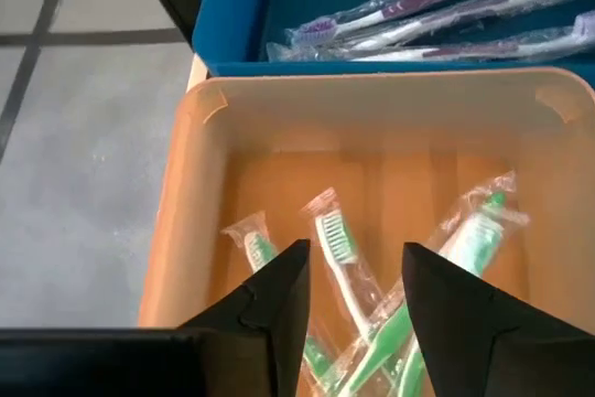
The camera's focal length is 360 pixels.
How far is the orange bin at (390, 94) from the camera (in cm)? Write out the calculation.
True size: about 10.9 cm
Edges: (390, 286), (394, 74)
Size in the image = sqrt((394 - 390)^2 + (286 - 74)^2) = 212 px
Depth = focal length * true size / size in the image = 360 * 10.9 / 212 = 18.5 cm
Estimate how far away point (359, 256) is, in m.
0.196
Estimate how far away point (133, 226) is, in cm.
117.1
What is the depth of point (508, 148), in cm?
19.3
